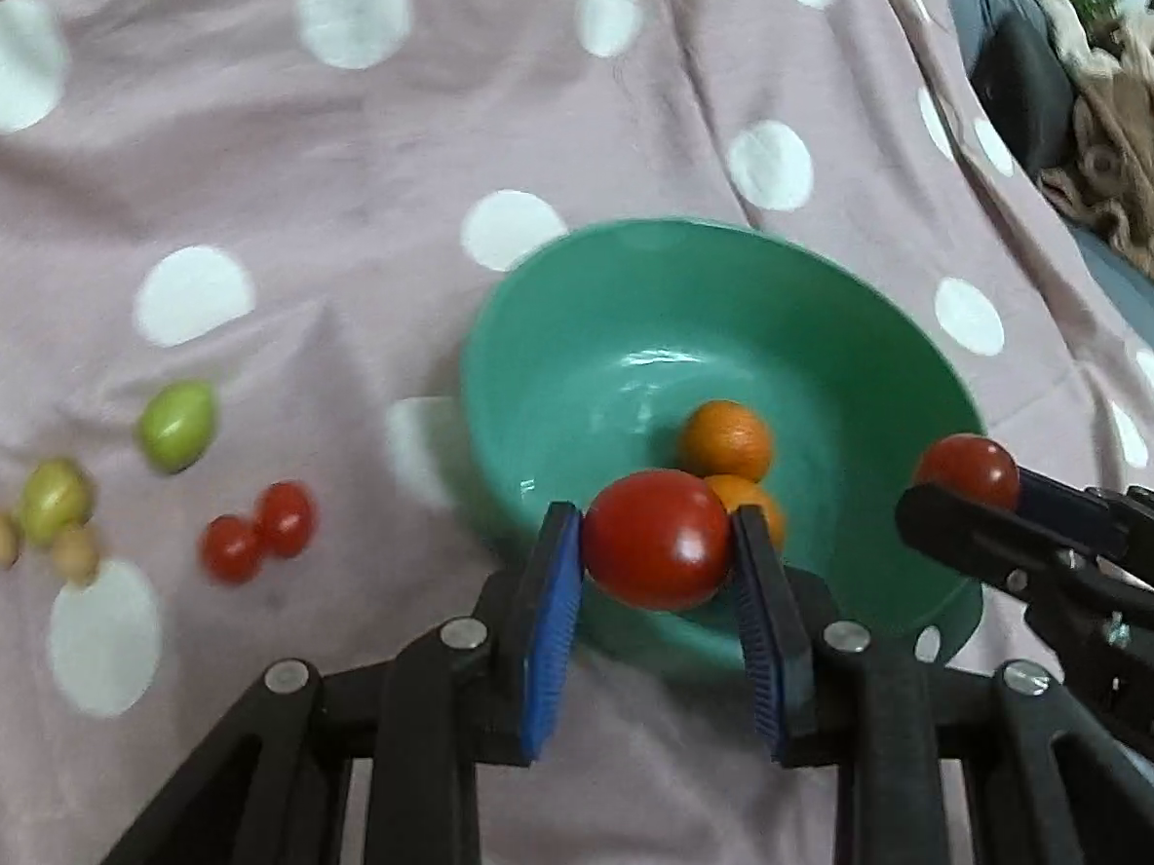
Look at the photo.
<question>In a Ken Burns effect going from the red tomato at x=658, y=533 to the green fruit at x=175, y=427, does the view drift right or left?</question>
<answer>left</answer>
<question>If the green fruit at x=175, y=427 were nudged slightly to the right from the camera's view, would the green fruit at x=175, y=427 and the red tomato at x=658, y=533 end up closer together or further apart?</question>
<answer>closer together</answer>
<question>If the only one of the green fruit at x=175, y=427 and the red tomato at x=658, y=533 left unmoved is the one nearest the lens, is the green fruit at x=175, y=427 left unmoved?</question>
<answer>no</answer>
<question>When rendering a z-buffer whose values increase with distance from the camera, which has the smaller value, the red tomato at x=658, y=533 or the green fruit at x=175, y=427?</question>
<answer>the red tomato</answer>
